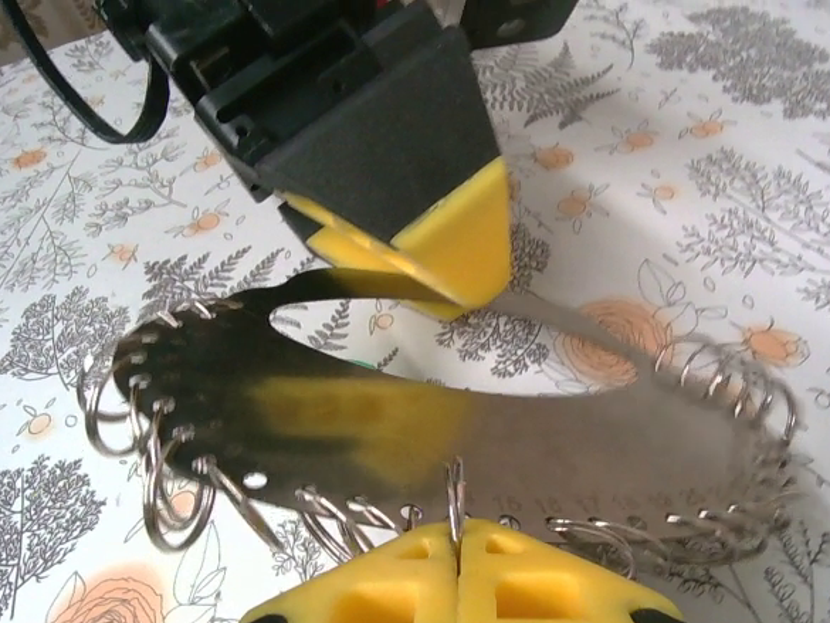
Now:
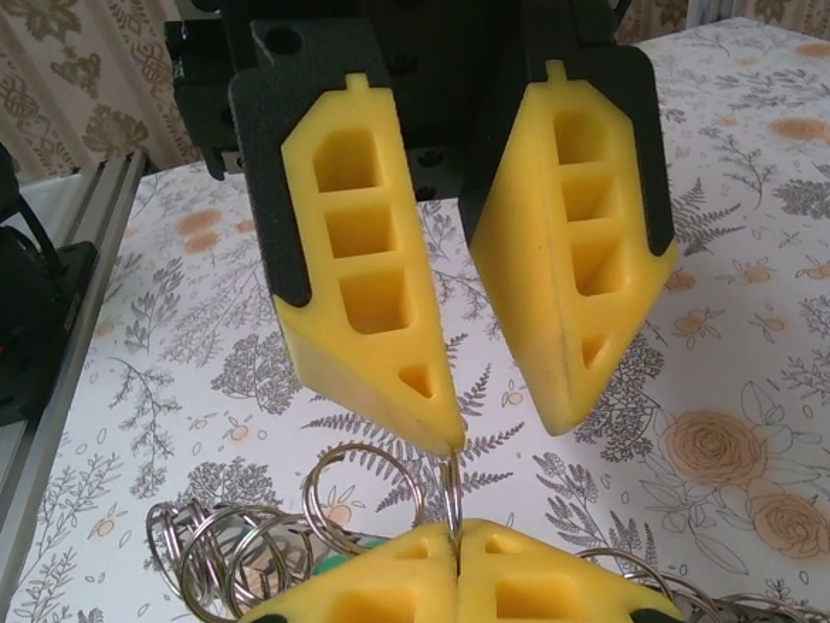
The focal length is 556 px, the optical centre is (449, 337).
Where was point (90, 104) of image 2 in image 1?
out of view
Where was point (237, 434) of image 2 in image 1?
[37, 427]
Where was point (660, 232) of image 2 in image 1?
moved
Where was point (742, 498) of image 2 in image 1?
[653, 394]
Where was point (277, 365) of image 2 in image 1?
[83, 329]
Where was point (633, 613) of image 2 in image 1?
on the gripper
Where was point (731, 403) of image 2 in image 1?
[628, 287]
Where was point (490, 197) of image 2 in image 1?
moved
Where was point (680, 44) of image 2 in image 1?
out of view
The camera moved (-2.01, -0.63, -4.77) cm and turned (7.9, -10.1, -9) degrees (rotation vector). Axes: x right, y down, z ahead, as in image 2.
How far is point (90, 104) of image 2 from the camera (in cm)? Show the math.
Same point in image 1: out of view, so can't triangulate
Depth ≈ 59.2 cm
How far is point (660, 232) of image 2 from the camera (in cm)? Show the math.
Same point in image 1: it moved, so can't triangulate
Depth ≈ 10.2 cm
